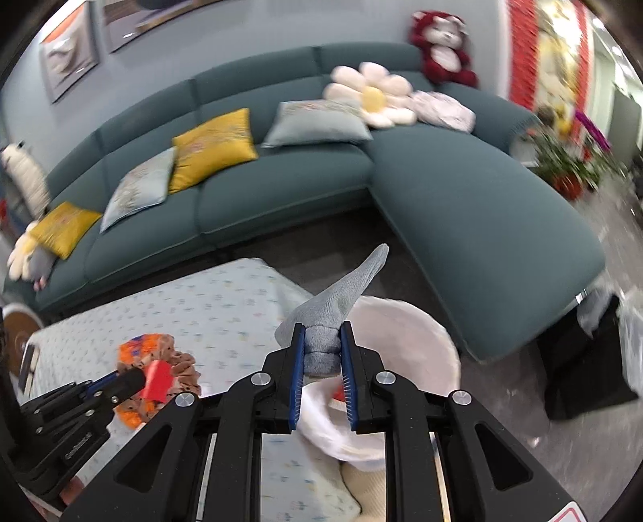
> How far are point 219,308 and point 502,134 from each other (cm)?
142.6 cm
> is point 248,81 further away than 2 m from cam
No
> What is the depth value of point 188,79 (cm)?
93.0 cm
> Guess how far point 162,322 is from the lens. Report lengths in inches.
18.0 in
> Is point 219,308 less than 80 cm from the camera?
Yes
